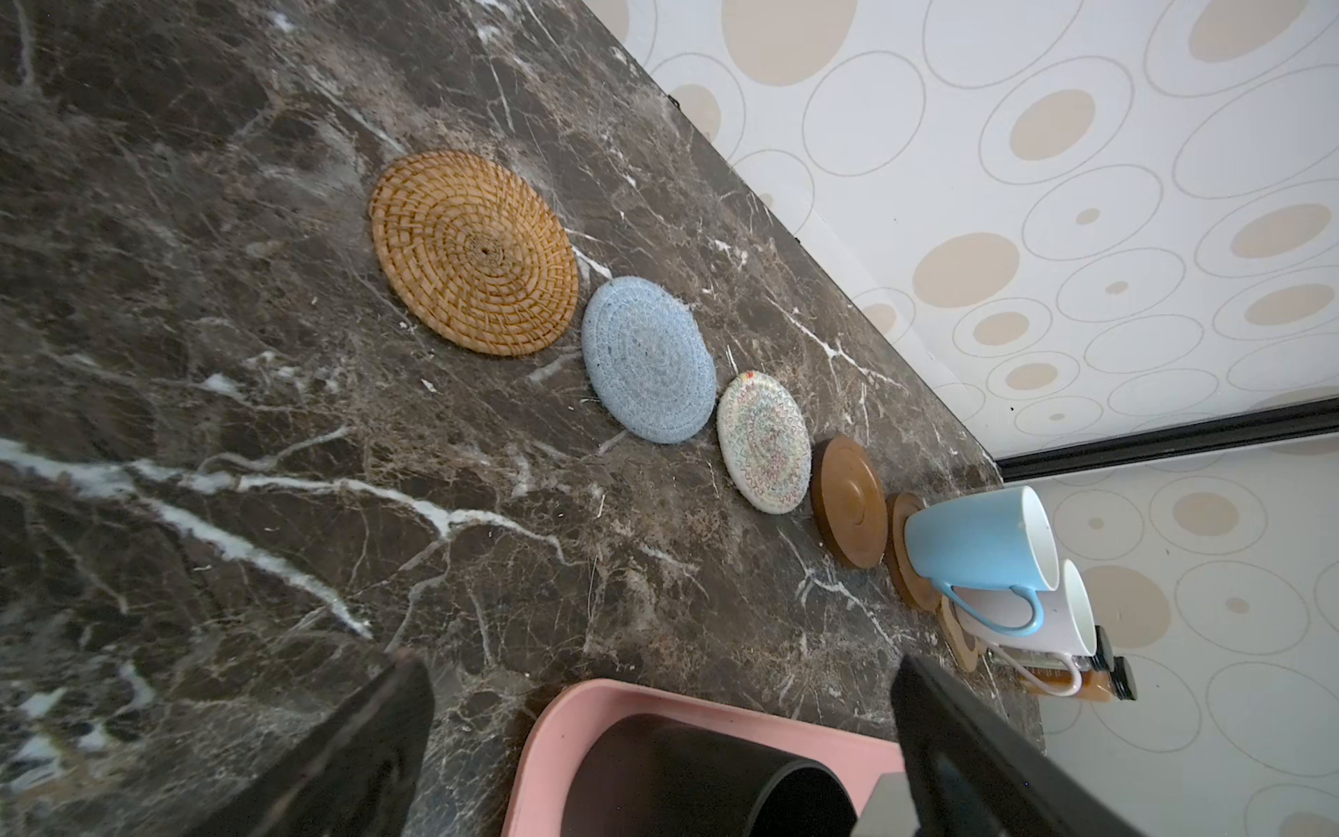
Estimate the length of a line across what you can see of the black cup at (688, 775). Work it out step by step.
Real size ≈ 11.0 cm
Opposite edges: (575, 775), (834, 775)
Apparent size = 834 - 575 = 259 px
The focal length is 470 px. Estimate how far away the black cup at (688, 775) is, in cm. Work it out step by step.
Depth = focal length × real size / apparent size = 470 × 11.0 / 259 = 20.0 cm
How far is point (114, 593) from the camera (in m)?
0.141
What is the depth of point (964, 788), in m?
0.076
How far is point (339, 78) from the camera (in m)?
0.223
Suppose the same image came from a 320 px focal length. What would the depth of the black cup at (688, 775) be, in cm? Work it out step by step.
Depth = focal length × real size / apparent size = 320 × 11.0 / 259 = 13.6 cm
